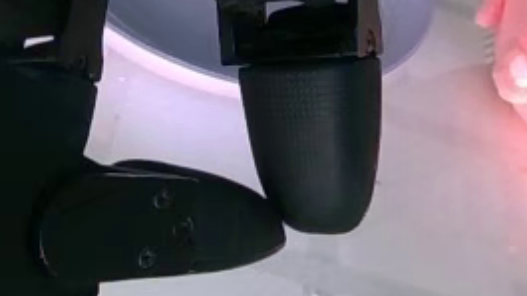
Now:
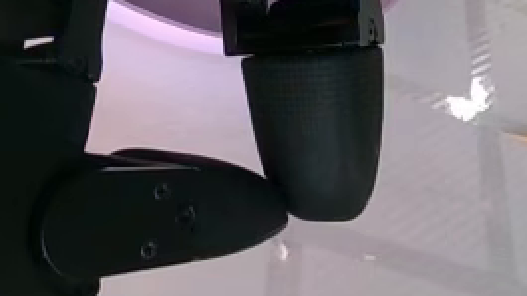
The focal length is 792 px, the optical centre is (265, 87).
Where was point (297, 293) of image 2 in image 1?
out of view
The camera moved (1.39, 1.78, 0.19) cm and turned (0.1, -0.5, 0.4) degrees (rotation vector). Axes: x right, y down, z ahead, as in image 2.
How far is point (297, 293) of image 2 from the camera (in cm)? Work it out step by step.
In image 1: out of view, so can't triangulate
Depth ≈ 25.7 cm
